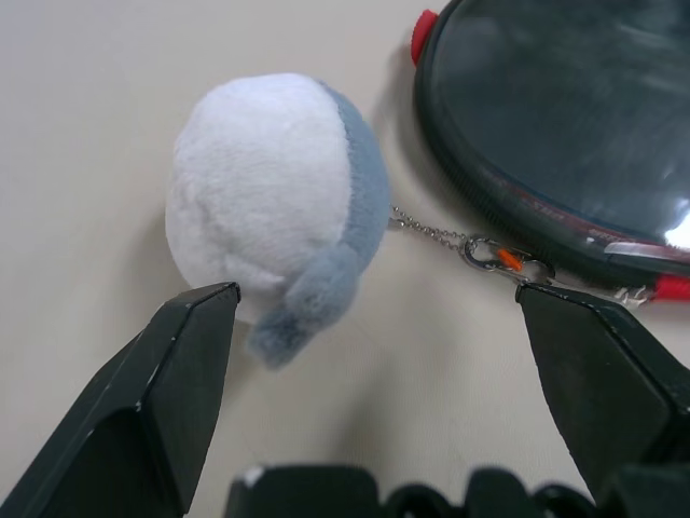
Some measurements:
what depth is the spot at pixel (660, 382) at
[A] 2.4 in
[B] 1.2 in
[A]
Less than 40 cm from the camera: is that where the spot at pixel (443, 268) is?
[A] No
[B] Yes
[B]
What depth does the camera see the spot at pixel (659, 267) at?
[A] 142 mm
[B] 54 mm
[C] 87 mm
[A]
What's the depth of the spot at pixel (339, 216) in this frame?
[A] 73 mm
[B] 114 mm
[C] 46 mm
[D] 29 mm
[B]
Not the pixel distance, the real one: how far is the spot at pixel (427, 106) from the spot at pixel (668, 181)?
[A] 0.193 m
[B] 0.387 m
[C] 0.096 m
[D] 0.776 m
[C]
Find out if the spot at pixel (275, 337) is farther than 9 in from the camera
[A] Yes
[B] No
[B]
